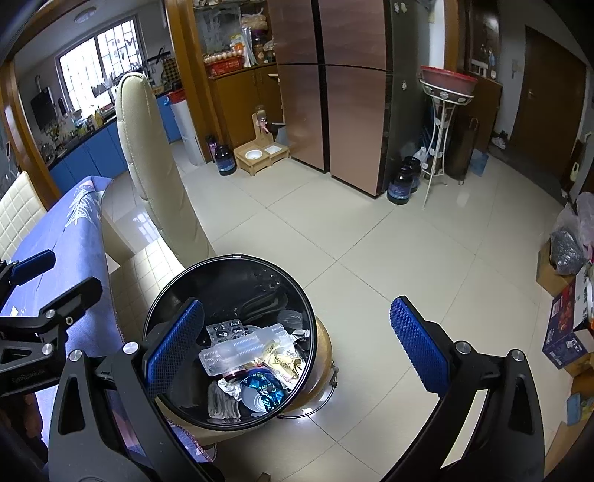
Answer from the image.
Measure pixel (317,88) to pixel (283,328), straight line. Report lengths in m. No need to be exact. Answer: 1.29 m
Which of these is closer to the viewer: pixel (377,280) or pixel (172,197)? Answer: pixel (172,197)
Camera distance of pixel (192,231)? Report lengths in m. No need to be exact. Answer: 0.38 m
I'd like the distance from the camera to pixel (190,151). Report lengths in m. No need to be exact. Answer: 1.95 m
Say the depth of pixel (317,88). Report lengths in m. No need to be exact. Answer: 1.14 m
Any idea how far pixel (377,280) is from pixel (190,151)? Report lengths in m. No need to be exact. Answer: 1.99 m
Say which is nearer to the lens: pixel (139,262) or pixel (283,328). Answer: pixel (283,328)
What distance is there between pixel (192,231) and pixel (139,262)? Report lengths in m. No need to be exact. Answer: 0.43 m
